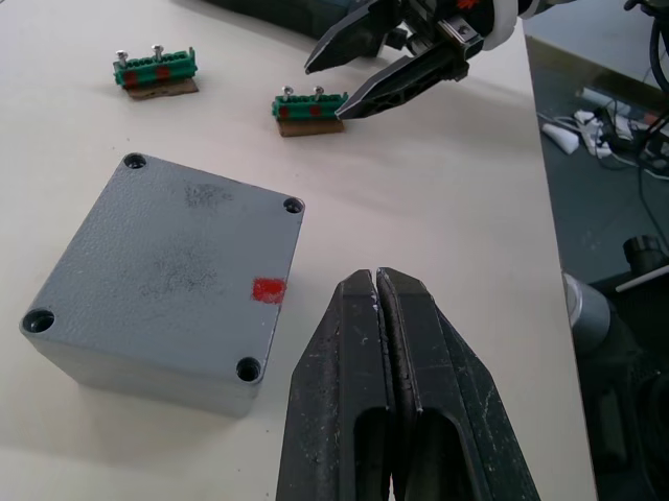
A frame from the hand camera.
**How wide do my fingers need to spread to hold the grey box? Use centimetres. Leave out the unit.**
7.0

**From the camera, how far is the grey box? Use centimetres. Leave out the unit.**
12.7

